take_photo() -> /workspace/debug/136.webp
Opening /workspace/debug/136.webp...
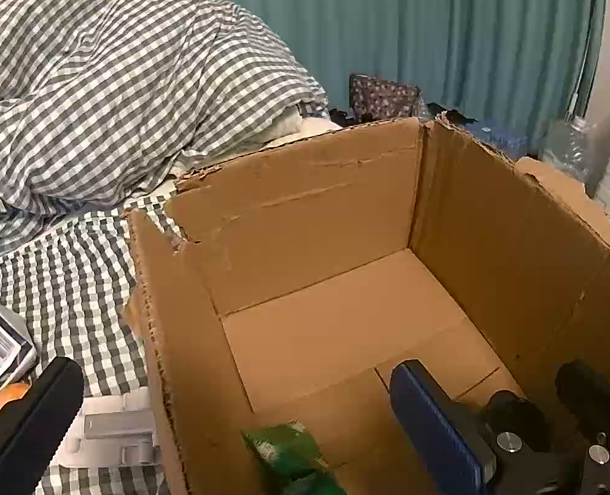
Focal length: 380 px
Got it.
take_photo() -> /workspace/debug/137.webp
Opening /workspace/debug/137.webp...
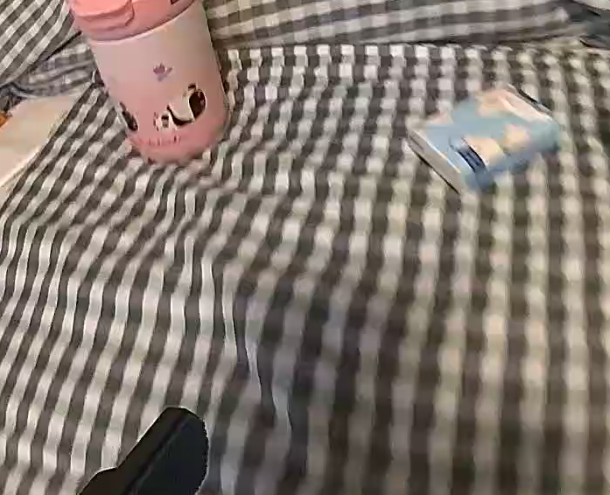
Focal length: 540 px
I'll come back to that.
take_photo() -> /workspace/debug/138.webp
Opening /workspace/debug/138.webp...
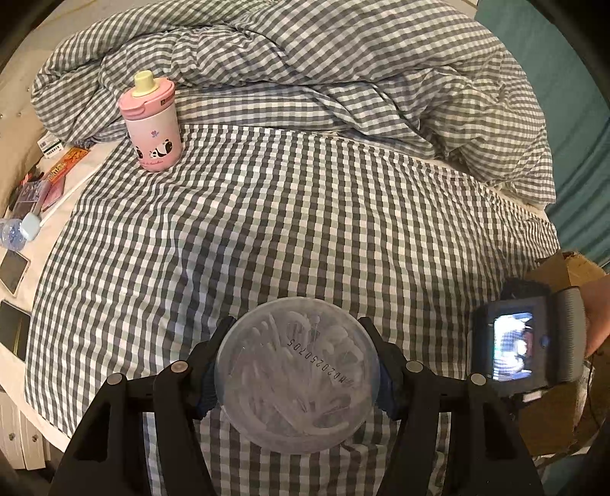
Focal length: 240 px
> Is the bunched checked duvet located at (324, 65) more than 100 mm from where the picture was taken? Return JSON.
{"answer": true}
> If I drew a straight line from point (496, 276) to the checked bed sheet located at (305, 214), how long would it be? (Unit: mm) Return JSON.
{"answer_mm": 323}
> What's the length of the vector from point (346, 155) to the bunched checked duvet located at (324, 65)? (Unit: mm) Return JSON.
{"answer_mm": 155}
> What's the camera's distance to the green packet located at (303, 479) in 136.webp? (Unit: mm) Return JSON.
{"answer_mm": 187}
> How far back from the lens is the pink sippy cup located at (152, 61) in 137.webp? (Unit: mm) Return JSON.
{"answer_mm": 314}
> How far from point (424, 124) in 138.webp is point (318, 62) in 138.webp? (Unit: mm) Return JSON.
{"answer_mm": 231}
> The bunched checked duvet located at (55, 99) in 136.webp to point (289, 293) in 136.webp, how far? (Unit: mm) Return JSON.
{"answer_mm": 352}
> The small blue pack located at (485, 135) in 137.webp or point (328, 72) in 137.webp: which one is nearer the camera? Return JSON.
{"answer": "small blue pack located at (485, 135) in 137.webp"}
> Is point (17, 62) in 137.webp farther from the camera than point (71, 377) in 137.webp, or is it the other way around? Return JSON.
{"answer": "point (17, 62) in 137.webp"}
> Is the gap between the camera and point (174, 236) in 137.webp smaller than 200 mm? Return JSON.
{"answer": false}
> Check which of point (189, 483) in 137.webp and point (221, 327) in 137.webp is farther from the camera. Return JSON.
{"answer": "point (221, 327) in 137.webp"}
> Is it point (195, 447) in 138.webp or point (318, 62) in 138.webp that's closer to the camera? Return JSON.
{"answer": "point (195, 447) in 138.webp"}
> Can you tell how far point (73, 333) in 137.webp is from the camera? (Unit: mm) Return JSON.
{"answer_mm": 292}
